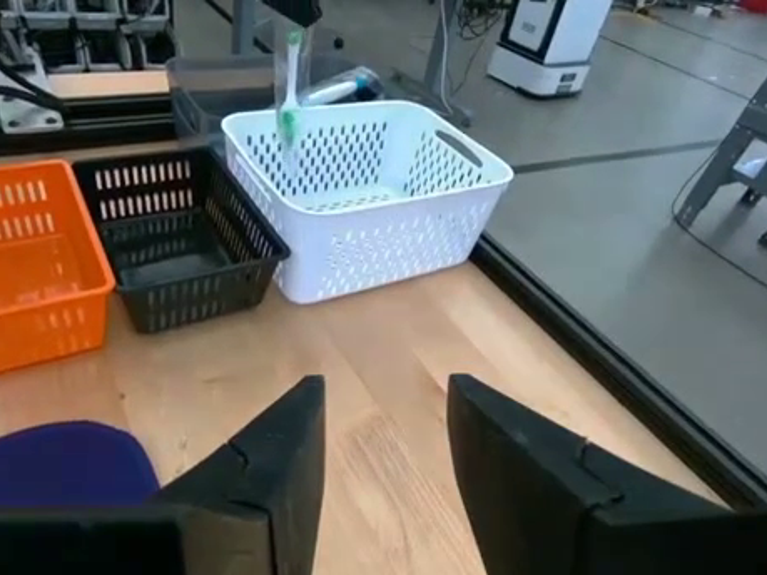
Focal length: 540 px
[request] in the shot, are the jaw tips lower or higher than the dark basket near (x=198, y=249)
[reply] The jaw tips are lower in the shot.
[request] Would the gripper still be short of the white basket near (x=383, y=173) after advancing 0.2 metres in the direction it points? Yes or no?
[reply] Yes.
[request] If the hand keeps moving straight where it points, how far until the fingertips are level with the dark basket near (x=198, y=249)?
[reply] 0.32 metres along the approach axis.
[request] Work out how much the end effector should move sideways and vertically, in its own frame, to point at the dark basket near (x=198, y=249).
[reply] It's 0.12 metres left and 0.05 metres down.
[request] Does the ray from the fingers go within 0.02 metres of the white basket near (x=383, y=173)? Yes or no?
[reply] No.
